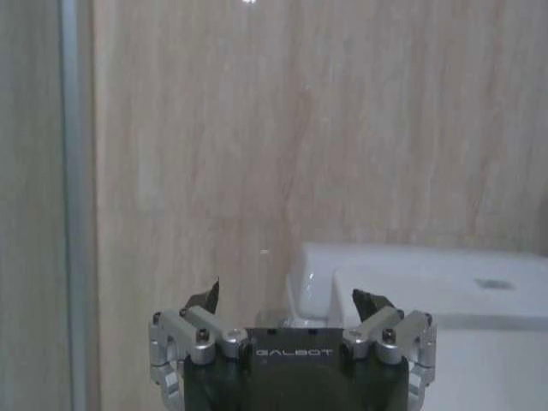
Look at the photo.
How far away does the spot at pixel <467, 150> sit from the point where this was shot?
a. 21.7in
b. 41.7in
a. 21.7in
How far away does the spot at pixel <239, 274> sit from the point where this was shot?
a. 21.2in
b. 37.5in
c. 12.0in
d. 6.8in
a. 21.2in
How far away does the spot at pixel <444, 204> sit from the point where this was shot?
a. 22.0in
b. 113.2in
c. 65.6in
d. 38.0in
a. 22.0in
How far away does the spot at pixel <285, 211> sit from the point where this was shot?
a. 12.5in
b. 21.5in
b. 21.5in
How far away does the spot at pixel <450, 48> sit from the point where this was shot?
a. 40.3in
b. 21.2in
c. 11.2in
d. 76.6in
b. 21.2in
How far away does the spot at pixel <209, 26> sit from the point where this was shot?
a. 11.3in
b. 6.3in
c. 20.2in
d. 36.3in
c. 20.2in
